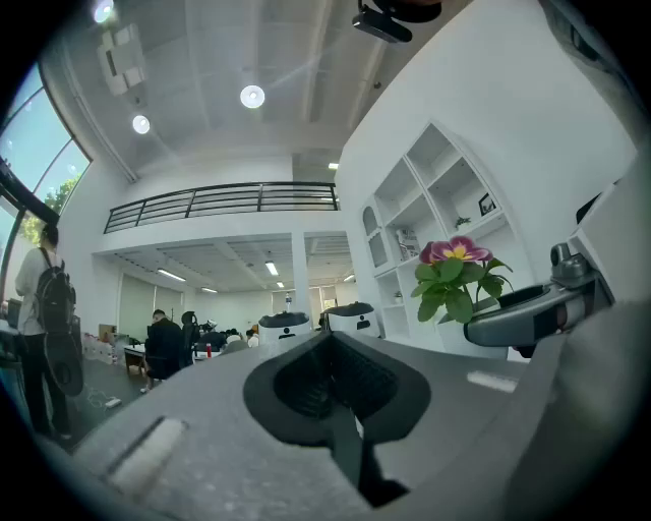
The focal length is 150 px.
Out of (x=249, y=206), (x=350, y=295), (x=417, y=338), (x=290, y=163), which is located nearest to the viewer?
(x=417, y=338)

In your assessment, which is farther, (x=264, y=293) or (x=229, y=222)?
(x=264, y=293)

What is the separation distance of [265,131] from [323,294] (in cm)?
497.6

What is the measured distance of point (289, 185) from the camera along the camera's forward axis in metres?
2.916

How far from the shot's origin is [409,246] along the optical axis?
3.212 feet

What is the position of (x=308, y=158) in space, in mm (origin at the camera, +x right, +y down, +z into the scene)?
(-453, -2578, 3544)

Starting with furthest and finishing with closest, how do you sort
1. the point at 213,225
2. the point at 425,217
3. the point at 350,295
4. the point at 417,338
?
1. the point at 350,295
2. the point at 213,225
3. the point at 425,217
4. the point at 417,338

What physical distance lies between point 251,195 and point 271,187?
0.420 m

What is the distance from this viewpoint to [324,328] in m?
1.683

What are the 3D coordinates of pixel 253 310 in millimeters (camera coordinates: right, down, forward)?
(-2840, 2077, 5522)

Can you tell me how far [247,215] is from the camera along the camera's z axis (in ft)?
7.798

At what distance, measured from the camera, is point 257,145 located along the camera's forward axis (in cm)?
305.7

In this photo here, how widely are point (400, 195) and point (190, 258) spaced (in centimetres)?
435.0

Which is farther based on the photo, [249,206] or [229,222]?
[249,206]

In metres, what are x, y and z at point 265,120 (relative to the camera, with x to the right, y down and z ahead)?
(-1.346, -3.075, 2.615)

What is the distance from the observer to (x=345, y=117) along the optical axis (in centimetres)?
273.6

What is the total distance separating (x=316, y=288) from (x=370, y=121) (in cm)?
470.4

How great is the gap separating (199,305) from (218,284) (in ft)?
5.342

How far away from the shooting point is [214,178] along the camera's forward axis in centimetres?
273.1

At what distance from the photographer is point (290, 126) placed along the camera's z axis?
2.826 meters

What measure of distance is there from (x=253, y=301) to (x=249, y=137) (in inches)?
212.64

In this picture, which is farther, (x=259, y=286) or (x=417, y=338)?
(x=259, y=286)

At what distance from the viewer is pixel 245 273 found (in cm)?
428.1
